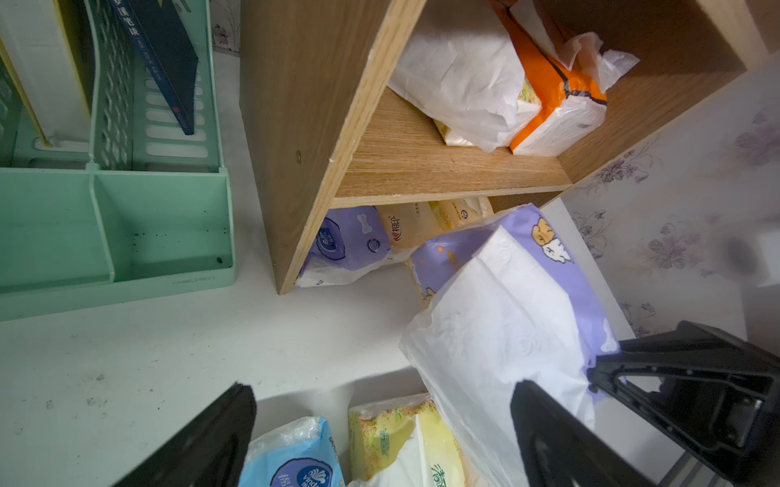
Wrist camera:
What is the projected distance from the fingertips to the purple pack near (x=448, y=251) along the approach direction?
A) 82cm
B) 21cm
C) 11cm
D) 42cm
C

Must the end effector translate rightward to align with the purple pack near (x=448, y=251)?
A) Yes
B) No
A

